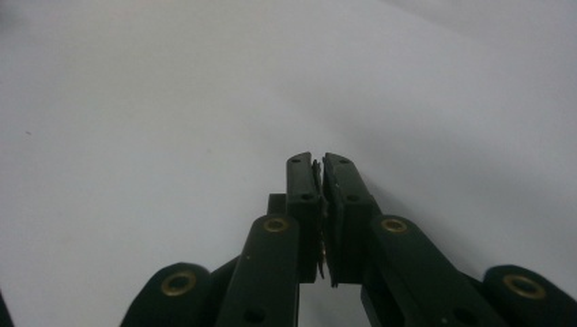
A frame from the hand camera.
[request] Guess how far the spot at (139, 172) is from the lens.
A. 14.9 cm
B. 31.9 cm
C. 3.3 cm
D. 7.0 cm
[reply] A.
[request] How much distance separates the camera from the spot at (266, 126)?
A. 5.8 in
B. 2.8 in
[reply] A.
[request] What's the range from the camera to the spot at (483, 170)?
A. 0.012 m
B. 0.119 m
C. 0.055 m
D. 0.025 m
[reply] B.
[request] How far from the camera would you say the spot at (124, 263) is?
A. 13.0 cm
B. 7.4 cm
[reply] A.
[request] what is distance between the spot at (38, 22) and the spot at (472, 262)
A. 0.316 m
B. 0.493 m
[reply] A.
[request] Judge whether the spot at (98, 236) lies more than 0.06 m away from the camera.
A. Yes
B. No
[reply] A.
